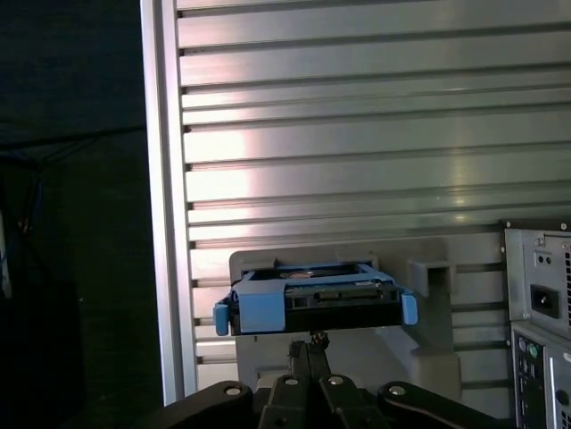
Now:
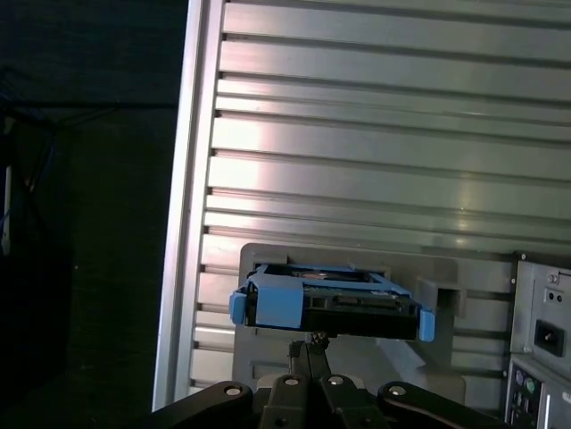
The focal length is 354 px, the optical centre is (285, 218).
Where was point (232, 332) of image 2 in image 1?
[233, 343]
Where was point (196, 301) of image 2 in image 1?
[193, 317]
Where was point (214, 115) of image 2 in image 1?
[183, 131]
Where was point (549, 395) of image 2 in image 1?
[551, 358]
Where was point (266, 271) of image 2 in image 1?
[252, 277]
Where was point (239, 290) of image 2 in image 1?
[221, 302]
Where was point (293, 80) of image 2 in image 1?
[256, 85]
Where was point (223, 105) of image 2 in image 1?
[191, 120]
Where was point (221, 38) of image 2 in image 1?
[179, 54]
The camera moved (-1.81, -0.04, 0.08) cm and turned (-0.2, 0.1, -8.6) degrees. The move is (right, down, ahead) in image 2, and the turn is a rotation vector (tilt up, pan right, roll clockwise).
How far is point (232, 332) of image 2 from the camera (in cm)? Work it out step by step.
In image 1: (233, 343)
Lens distortion: small
Corrected for the turn = (233, 343) rotated by (0.2, -0.1, 8.6) degrees = (214, 332)
Shift in x = 214 - 232 = -18 px
Pixels from centre = 214 - 285 = -71 px
Depth = (focal length * move right - pixels from centre * move ahead) / shift = (354 * (-1.81) - (-71) * 0.08) / (-18) = (-640.74 - (-5.68)) / (-18) = -635.06 / (-18) = 35.3 cm
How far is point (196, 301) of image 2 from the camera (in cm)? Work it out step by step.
In image 1: (193, 317)
Lens distortion: small
Corrected for the turn = (193, 317) rotated by (0.2, -0.1, 8.6) degrees = (179, 301)
Shift in x = 179 - 196 = -17 px
Pixels from centre = 179 - 285 = -106 px
Depth = (focal length * move right - pixels from centre * move ahead) / shift = (354 * (-1.81) - (-106) * 0.08) / (-17) = (-640.74 - (-8.48)) / (-17) = -632.26 / (-17) = 37.2 cm
